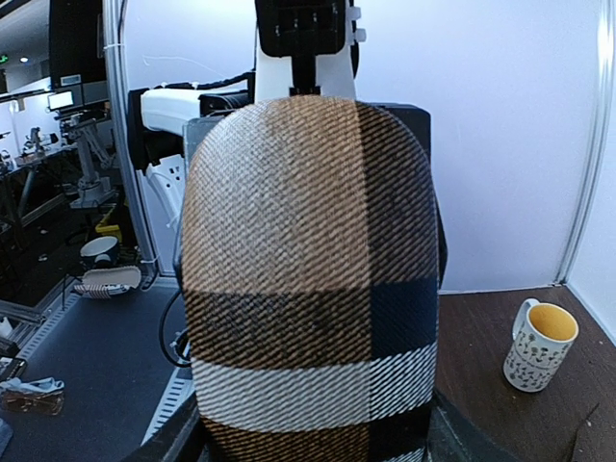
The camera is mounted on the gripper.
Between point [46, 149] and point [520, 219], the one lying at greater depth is point [46, 149].
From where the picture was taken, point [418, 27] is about 47.7 centimeters away.
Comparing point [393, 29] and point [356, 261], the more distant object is point [393, 29].
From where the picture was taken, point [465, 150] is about 57.0 centimeters away.
